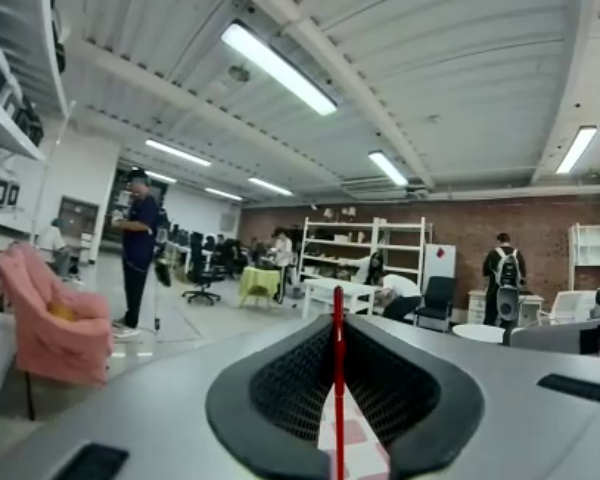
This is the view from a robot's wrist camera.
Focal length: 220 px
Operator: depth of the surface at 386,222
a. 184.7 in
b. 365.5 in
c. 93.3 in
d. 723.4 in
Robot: a.
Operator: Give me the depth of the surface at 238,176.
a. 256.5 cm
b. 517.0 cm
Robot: b.
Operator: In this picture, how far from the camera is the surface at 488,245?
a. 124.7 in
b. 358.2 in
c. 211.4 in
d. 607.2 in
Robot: a.
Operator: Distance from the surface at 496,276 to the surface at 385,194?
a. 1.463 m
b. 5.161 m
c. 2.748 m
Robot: c.
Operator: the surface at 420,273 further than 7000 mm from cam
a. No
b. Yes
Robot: a.
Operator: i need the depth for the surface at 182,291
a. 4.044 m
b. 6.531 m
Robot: a.
